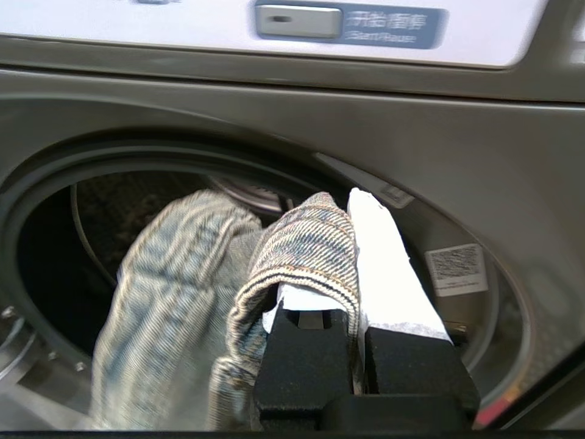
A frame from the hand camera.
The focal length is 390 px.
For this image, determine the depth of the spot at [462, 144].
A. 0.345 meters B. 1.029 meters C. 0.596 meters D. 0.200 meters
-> D. 0.200 meters
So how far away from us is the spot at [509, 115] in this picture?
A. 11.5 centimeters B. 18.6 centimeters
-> B. 18.6 centimeters
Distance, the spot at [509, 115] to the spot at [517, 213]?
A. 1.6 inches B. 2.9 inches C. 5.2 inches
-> B. 2.9 inches
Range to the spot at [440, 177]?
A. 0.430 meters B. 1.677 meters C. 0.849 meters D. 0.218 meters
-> D. 0.218 meters
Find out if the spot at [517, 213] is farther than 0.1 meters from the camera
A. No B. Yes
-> B. Yes
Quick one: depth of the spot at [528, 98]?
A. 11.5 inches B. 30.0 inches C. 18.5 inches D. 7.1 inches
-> D. 7.1 inches
